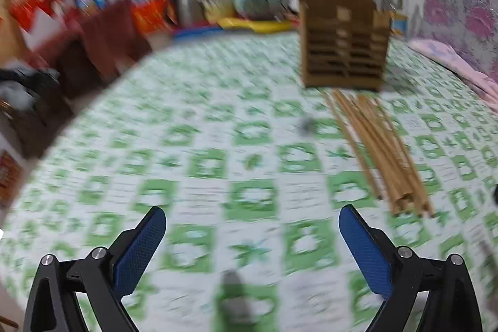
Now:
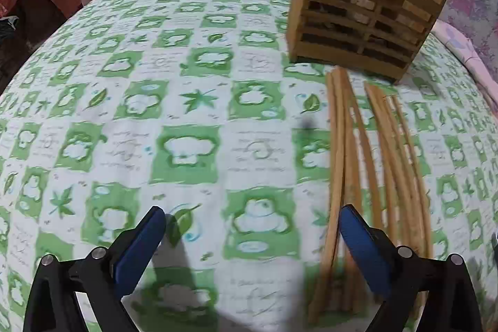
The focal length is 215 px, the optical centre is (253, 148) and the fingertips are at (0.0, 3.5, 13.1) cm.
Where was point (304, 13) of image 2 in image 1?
[308, 59]
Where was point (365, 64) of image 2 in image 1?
[353, 82]
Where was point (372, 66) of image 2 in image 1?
[357, 83]
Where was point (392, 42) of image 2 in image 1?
[367, 63]
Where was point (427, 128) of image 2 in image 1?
[403, 111]
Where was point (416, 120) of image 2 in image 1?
[394, 108]
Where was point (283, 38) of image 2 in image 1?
[299, 78]
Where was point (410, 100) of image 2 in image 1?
[389, 98]
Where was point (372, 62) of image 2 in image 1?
[357, 80]
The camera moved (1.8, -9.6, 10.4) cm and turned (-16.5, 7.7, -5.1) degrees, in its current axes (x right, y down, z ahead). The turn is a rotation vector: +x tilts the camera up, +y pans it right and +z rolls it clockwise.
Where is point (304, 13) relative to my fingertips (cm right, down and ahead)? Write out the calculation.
Same point in image 1: (308, 59)
Lens distortion: too large to triangulate
Depth: about 15.7 cm
Right of the camera: about 4.5 cm
Down from the camera: about -11.8 cm
From the fingertips = (right, down, depth) - fingertips = (4.5, -11.8, 15.7) - (0.0, 3.5, 13.1) = (4.5, -15.3, 2.6) cm
Between the fingers? no
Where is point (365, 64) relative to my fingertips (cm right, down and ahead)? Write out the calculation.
Same point in image 1: (353, 82)
Lens distortion: too large to triangulate
Depth: about 19.5 cm
Right of the camera: about 12.0 cm
Down from the camera: about -9.0 cm
From the fingertips = (right, down, depth) - fingertips = (12.0, -9.0, 19.5) - (0.0, 3.5, 13.1) = (12.0, -12.5, 6.4) cm
Between the fingers? no
